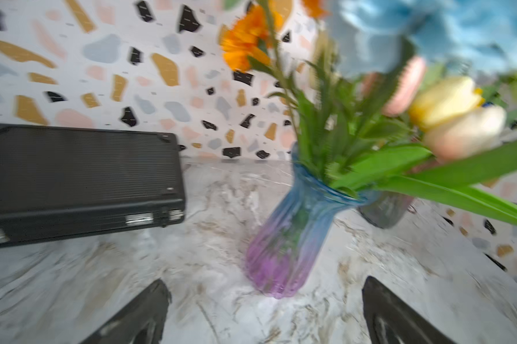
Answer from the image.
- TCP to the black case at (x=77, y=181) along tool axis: 20 centimeters
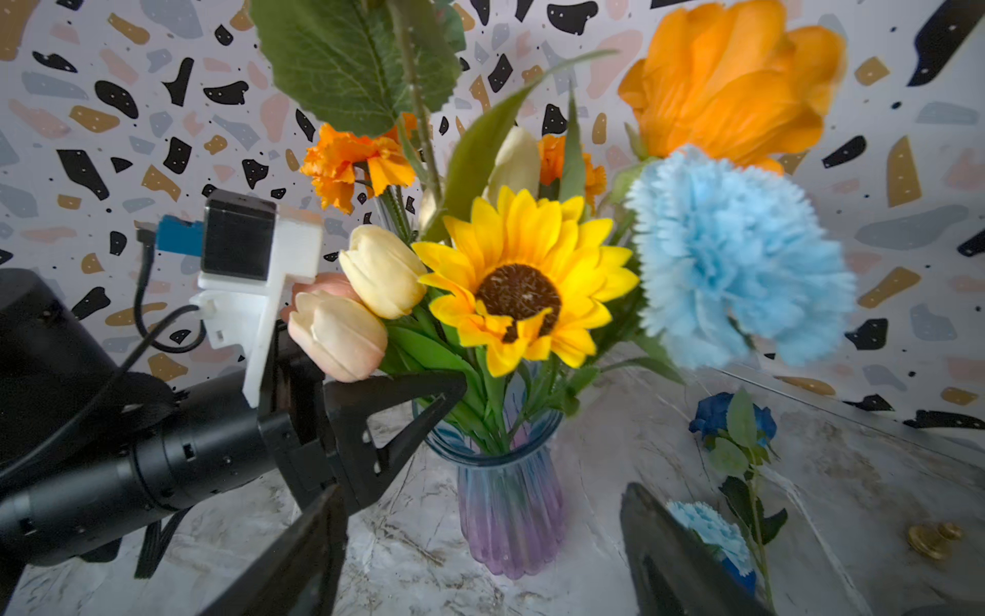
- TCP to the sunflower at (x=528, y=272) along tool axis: 7 centimeters
